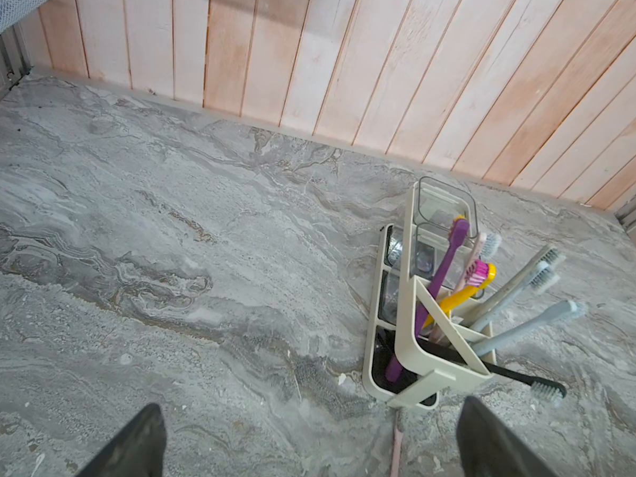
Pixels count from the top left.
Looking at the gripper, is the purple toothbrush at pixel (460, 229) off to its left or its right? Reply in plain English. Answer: To grasp the purple toothbrush at pixel (460, 229), the jaws have to slide right.
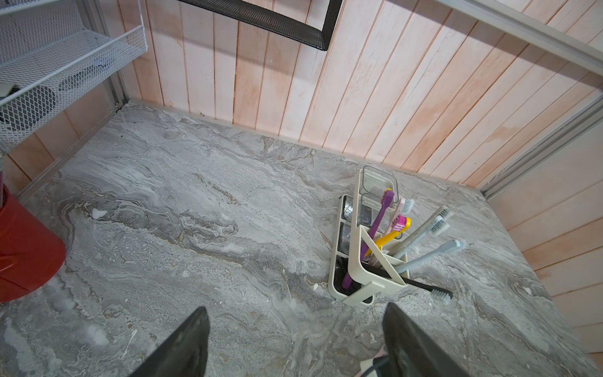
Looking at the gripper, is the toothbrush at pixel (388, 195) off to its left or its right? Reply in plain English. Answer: To grasp the toothbrush at pixel (388, 195), the jaws have to slide right.
